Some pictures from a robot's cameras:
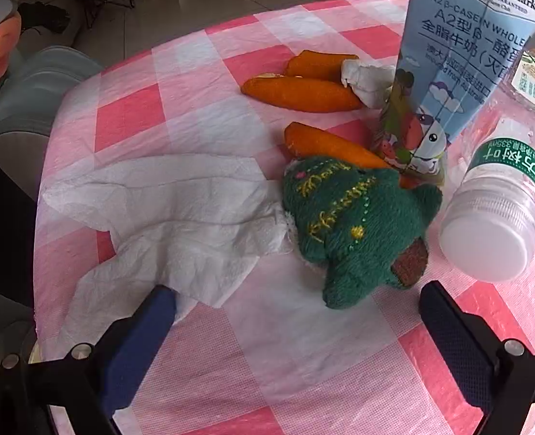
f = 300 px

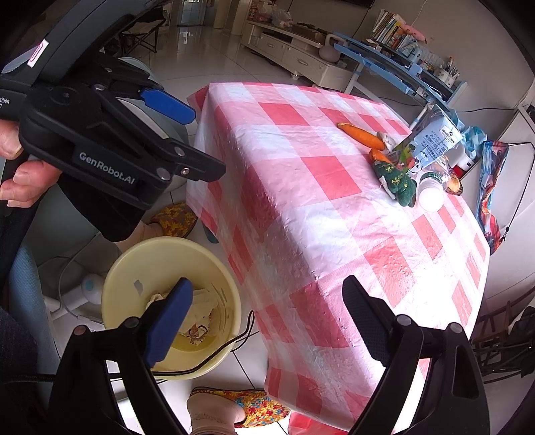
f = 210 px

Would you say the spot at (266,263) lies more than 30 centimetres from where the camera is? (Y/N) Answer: N.
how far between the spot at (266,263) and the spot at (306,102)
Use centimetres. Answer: About 25.2 centimetres.
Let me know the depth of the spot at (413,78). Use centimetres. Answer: About 62.8 centimetres.
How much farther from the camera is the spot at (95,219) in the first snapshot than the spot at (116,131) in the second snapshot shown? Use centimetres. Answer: 8.3 centimetres.
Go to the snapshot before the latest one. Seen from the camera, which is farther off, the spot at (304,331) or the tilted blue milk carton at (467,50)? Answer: The spot at (304,331).
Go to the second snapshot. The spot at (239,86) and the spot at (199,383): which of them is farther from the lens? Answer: The spot at (199,383).
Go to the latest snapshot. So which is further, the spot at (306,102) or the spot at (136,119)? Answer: The spot at (306,102).
